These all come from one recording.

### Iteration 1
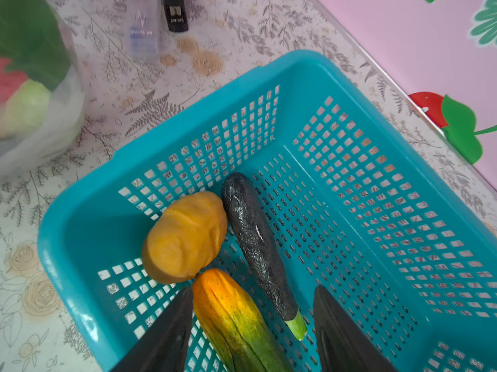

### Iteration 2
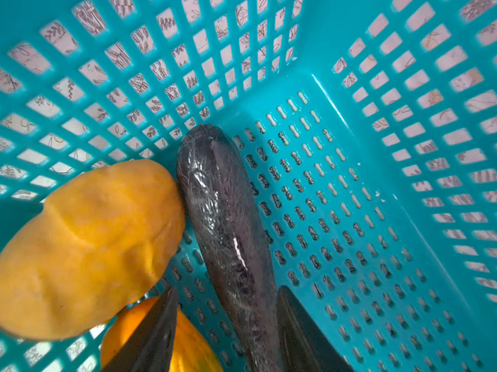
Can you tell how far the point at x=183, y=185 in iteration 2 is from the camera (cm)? That's 10.9 centimetres.

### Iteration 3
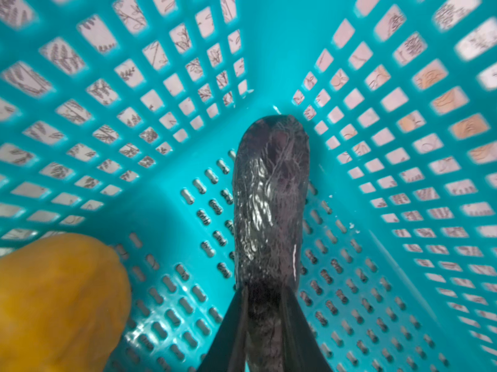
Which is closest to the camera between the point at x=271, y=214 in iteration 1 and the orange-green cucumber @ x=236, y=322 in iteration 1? The orange-green cucumber @ x=236, y=322 in iteration 1, I think.

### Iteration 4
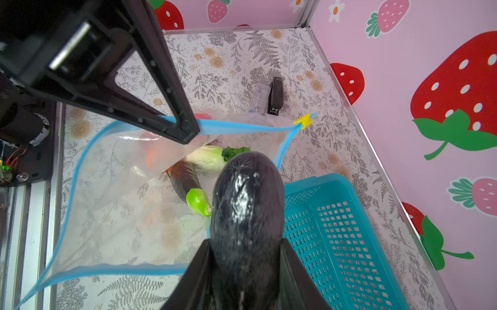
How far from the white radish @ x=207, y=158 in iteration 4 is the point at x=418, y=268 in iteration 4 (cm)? Estimated: 51.8 centimetres.
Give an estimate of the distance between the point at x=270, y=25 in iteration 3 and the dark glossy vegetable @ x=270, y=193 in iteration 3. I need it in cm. Roughly 6.9 centimetres.
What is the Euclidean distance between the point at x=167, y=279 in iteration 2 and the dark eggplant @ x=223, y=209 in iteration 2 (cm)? The distance is about 7.1 centimetres.
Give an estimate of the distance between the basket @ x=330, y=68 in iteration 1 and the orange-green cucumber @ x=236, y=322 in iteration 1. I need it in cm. approx 23.1 centimetres
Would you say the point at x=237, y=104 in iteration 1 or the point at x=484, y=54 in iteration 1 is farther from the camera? That would be the point at x=484, y=54 in iteration 1.
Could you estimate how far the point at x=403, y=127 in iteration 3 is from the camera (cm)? Somewhere near 8.1 centimetres.
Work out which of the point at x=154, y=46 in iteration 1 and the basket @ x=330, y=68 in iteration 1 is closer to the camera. The basket @ x=330, y=68 in iteration 1 is nearer the lens.
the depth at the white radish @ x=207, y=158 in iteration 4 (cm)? I'd say 31.6 centimetres.
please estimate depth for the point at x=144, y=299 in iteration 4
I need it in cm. Looks like 29.5 centimetres.
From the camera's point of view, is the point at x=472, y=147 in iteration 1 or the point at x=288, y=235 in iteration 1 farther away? Looks like the point at x=472, y=147 in iteration 1.
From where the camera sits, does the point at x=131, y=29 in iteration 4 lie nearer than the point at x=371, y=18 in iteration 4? yep
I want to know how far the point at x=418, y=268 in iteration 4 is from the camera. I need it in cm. Its depth is about 39.0 centimetres.
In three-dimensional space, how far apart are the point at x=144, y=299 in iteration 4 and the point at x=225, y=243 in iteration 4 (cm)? Roughly 33.7 centimetres in a straight line.
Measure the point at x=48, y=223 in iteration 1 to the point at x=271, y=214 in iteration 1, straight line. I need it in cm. About 19.7 centimetres, straight-line.
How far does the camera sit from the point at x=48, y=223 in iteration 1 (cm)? Depth: 13.2 centimetres.
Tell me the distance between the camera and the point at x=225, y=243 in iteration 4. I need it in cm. Close to 7.6 centimetres.
